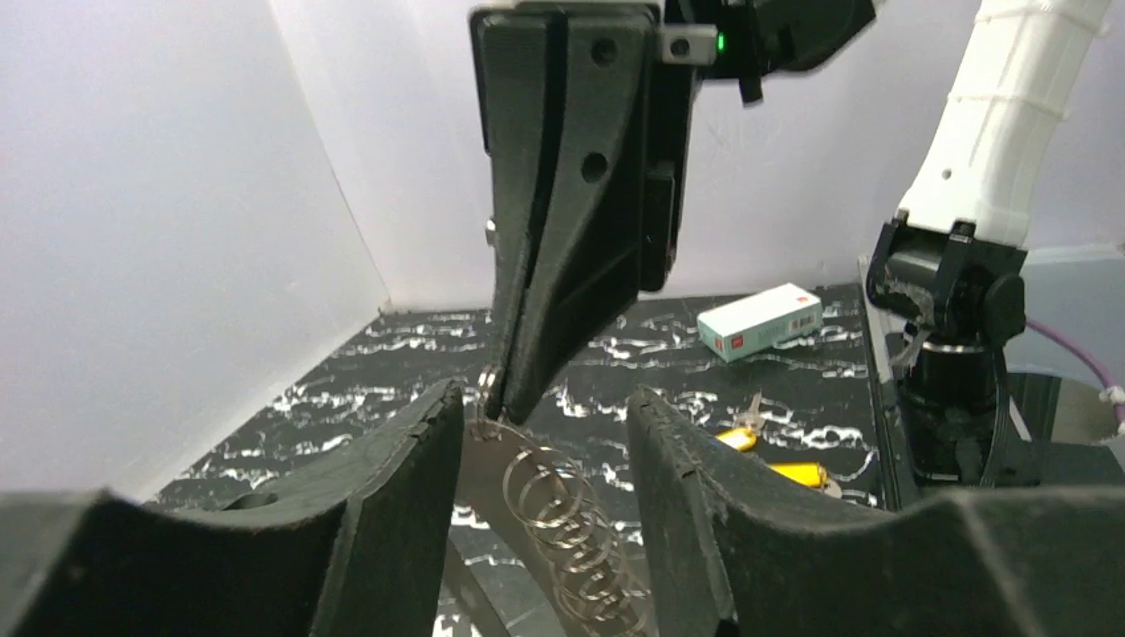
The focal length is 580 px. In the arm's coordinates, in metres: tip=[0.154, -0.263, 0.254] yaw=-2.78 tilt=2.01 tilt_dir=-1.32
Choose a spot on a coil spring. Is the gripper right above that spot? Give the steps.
Coil spring: pixel (598, 593)
Spot straight below the gripper: (578, 519)
Error right in the picture ≈ 0.001 m
Error up in the picture ≈ -0.008 m
Picture right, in the arm's axes = (cos(yaw), sin(yaw)) = (cos(-2.78), sin(-2.78)) = (-0.935, -0.354)
Picture up, in the arm's axes = (-sin(yaw), cos(yaw)) = (0.354, -0.935)
Move = error right × picture right + error up × picture up = 0.001 × (-0.935, -0.354) + (-0.008) × (0.354, -0.935) = (-0.004, 0.007) m
Goal = tip + move = (0.154, -0.263) + (-0.004, 0.007) = (0.150, -0.256) m
Length of the move = √((-0.004)² + 0.007²) = 0.008 m
Lined up (within 0.02 m)? 0.008 < 0.02, so yes
